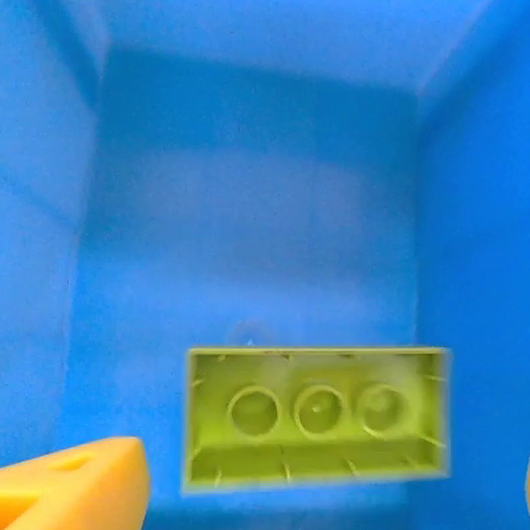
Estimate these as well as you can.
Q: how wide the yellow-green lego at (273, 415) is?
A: 43 mm.
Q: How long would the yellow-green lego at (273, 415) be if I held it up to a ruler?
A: 85 mm.
